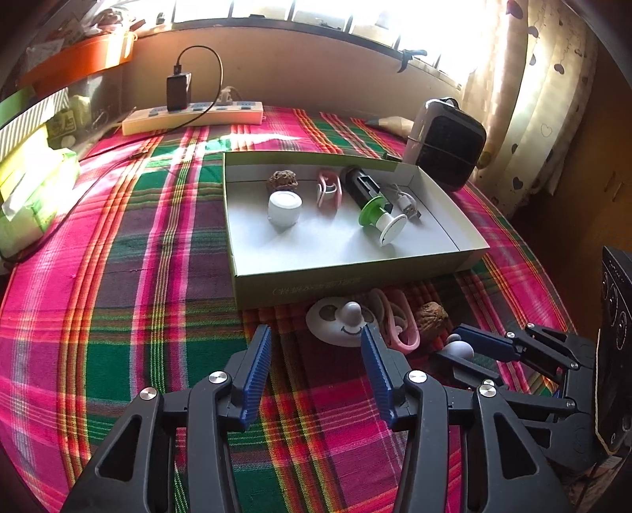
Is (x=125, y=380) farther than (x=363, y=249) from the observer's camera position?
No

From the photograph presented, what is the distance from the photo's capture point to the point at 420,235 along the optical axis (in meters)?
0.241

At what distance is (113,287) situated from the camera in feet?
0.425

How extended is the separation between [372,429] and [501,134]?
62.6cm

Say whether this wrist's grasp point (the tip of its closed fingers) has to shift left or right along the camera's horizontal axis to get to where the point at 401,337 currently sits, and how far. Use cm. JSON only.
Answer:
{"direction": "right", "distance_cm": 5.6}

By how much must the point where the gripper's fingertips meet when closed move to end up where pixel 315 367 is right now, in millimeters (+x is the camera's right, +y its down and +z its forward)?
(0, 24, 4)

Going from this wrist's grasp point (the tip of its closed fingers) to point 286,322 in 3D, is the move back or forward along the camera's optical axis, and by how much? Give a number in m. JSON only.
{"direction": "forward", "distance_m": 0.019}

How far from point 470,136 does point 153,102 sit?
2.138 ft

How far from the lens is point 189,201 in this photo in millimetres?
197

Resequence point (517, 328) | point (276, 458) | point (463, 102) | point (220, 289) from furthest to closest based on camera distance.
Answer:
point (463, 102) → point (517, 328) → point (220, 289) → point (276, 458)

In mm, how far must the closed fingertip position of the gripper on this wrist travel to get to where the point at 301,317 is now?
25

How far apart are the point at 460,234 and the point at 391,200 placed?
3.58 inches

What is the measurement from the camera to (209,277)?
15.6 cm

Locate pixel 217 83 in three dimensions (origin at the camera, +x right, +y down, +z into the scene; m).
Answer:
(-0.227, -0.426, 0.406)

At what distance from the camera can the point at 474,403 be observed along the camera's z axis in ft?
0.200

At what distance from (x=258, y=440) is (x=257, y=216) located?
0.550 ft

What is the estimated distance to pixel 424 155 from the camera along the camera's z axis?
297mm

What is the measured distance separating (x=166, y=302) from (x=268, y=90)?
0.546 metres

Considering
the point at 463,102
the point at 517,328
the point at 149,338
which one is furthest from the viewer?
the point at 463,102

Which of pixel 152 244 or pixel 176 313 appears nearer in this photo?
pixel 176 313

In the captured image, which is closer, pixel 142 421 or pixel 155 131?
pixel 142 421

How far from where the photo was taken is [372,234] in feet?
0.725

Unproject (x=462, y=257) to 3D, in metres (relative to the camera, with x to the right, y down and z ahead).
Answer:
(0.134, -0.009, 0.194)

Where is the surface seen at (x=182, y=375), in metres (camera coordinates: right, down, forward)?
(-0.075, 0.060, 0.113)

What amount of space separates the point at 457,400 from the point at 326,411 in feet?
0.254

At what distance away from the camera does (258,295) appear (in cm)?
13.6

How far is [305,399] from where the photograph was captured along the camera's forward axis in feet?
0.400
